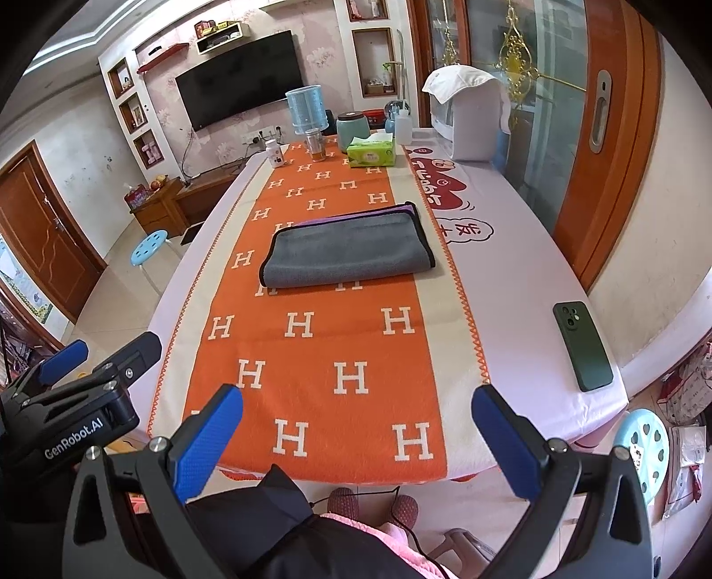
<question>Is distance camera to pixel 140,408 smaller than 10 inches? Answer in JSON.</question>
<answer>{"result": false}</answer>
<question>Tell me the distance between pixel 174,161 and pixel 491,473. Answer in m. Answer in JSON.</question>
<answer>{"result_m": 3.337}</answer>
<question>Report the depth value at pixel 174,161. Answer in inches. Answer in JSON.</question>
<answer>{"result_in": 77.7}</answer>
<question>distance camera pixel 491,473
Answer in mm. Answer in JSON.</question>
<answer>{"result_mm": 813}</answer>
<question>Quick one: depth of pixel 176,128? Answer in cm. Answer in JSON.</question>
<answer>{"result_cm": 175.4}</answer>
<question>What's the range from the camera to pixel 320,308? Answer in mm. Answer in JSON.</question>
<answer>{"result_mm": 425}</answer>
